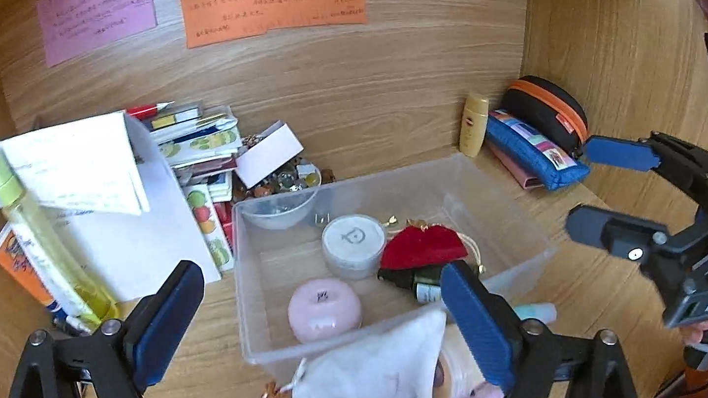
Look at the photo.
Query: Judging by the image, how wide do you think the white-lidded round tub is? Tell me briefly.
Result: Best guess: 6.0 centimeters.
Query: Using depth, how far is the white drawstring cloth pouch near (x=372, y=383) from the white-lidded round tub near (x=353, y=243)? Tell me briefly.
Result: The distance is about 15.6 centimeters.
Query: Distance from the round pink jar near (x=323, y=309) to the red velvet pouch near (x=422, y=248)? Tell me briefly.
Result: 10.8 centimeters or so.
